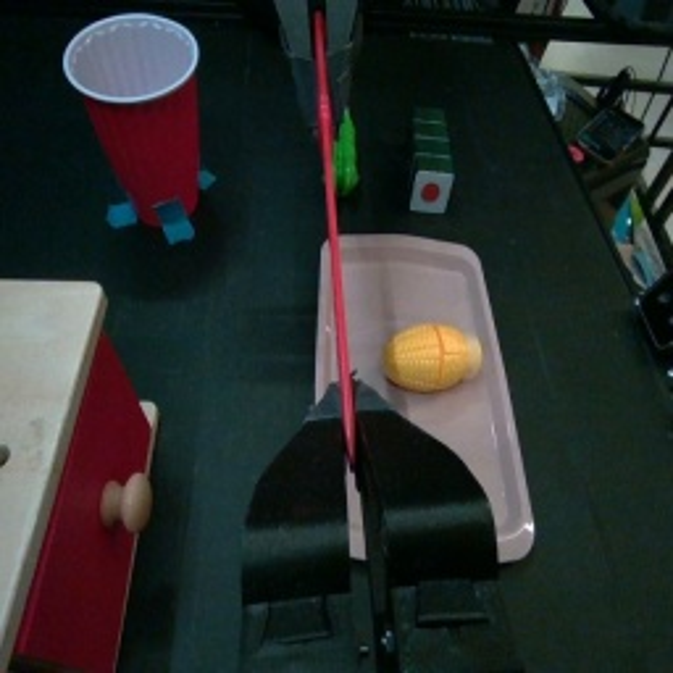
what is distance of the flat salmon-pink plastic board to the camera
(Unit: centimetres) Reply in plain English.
It's 31.6 cm away.
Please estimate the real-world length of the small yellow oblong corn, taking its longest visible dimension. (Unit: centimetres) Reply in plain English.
7.8 cm, roughly.
